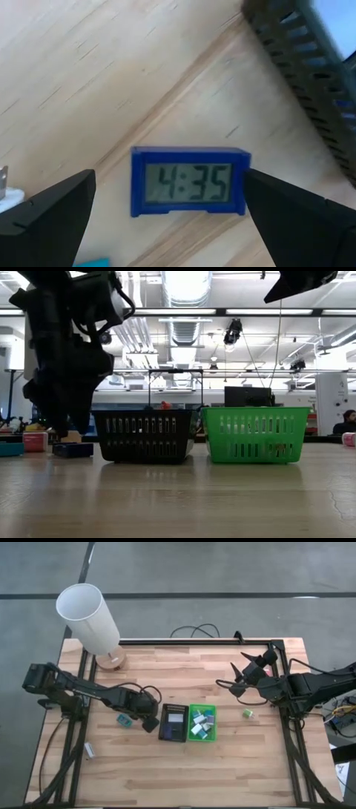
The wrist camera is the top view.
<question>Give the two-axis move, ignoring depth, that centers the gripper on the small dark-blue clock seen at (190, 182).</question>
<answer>Right by 1.1 centimetres, then down by 1.1 centimetres</answer>
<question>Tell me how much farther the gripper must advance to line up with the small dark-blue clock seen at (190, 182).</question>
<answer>Approx. 1.4 centimetres</answer>
